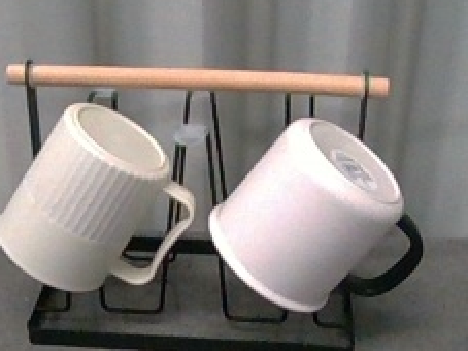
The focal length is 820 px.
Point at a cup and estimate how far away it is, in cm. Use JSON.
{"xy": [97, 174], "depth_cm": 48.6}
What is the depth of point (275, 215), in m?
0.482
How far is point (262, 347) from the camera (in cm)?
56.2
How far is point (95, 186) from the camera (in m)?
0.490
